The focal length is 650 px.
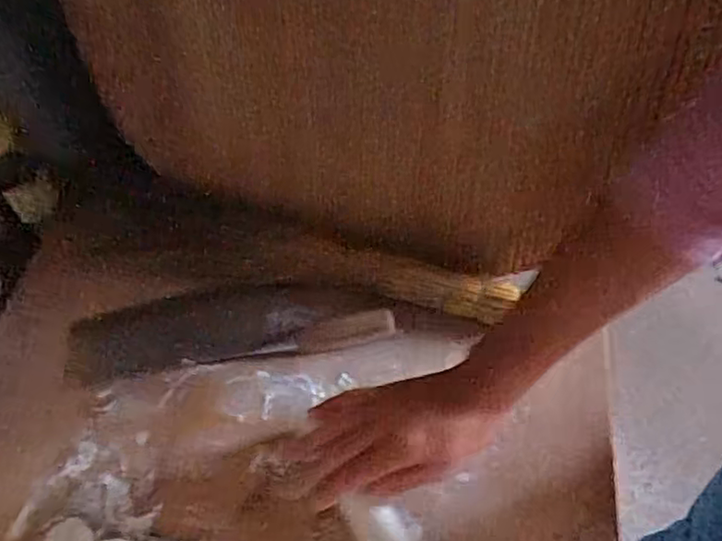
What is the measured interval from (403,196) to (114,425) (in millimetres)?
331

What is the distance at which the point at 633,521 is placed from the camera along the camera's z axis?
4.284 ft

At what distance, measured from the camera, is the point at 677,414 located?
4.468 feet

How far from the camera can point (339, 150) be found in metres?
0.603

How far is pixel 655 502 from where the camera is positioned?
4.326 ft

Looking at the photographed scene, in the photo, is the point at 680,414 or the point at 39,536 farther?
the point at 680,414

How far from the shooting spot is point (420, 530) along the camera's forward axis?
1.694 feet

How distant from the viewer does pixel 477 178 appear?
2.000 feet

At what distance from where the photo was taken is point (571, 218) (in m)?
0.622

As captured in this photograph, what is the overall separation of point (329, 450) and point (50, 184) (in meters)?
0.376

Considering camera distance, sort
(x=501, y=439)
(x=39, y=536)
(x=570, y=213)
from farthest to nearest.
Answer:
(x=570, y=213) > (x=501, y=439) > (x=39, y=536)

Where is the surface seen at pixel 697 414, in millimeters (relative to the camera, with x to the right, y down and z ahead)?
(705, 303, 1358)

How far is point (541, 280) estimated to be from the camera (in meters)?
0.497

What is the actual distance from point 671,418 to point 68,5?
1.332m

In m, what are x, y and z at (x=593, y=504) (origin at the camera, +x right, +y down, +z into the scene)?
(0.193, 0.195, 0.539)

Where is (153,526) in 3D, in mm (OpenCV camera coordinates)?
(-161, 199, 503)

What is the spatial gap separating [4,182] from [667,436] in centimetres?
130.6

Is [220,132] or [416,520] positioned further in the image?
[220,132]

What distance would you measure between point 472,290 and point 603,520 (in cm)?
22.4

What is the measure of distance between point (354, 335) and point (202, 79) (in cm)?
26.0

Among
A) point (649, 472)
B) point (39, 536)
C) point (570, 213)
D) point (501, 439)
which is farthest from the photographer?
point (649, 472)

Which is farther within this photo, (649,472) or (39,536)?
(649,472)

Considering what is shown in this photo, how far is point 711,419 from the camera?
136.8 cm
